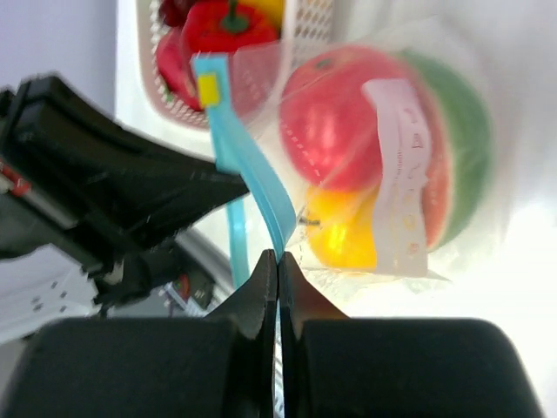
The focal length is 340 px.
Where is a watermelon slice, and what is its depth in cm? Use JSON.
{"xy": [455, 111], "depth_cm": 23.8}
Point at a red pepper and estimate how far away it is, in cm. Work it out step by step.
Position in the image: (219, 26)
Opposite edges: (183, 27), (271, 25)
Size in the image = √((271 - 183)² + (27 - 25)²) = 88 px
True size ≈ 6.4 cm
Distance = focal length × true size / size in the image = 340 × 6.4 / 88 = 24.7 cm
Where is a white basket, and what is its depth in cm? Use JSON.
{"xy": [308, 17], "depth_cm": 26.6}
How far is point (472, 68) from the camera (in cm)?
24.9
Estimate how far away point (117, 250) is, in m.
0.202
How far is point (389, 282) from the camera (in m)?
0.330
